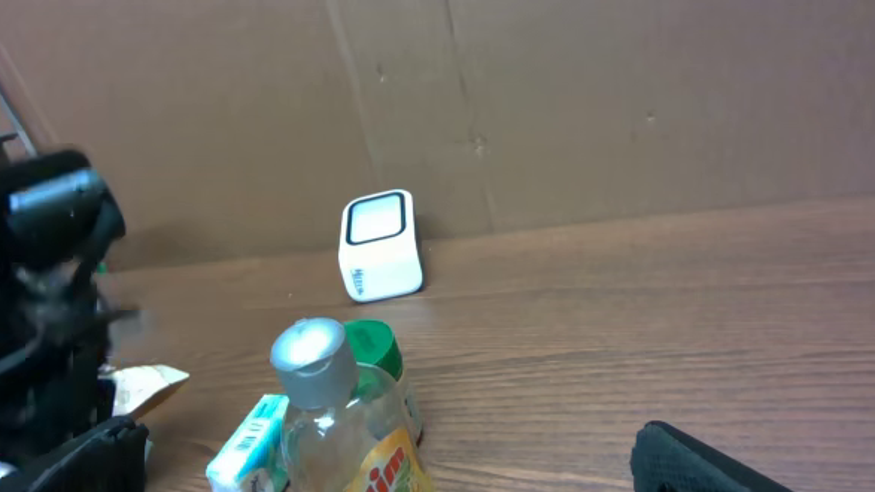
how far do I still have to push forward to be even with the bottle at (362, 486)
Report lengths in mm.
Around 70 millimetres.
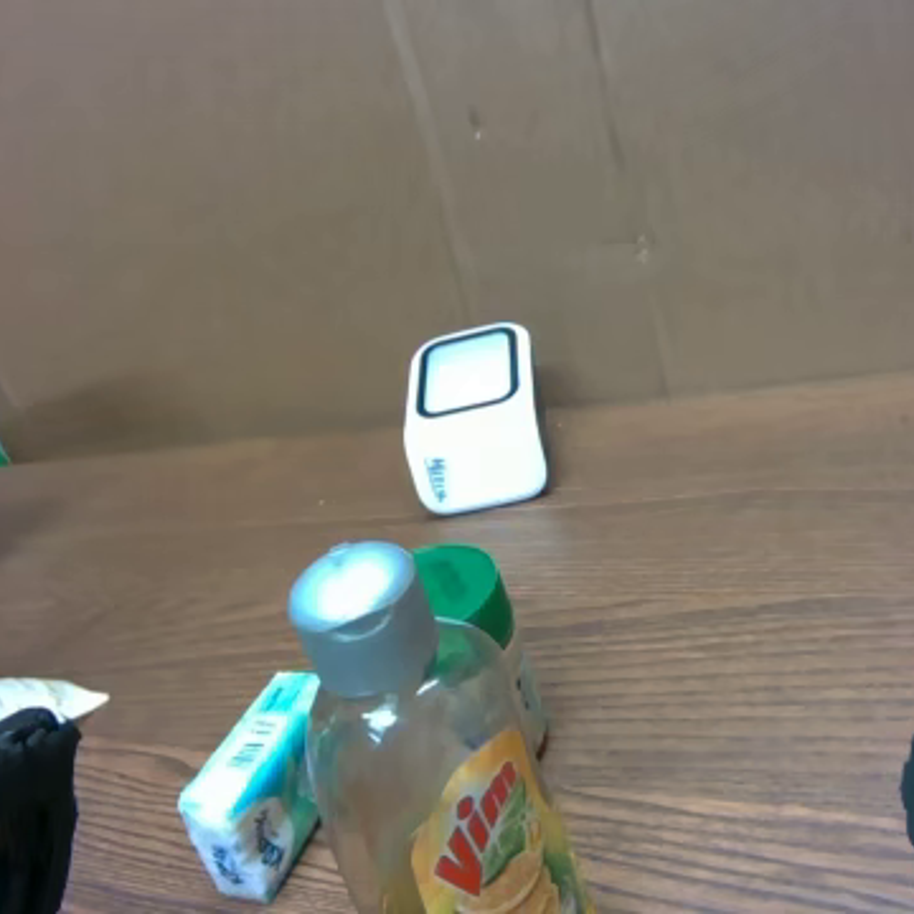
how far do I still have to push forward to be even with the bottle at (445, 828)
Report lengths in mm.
Around 70 millimetres.
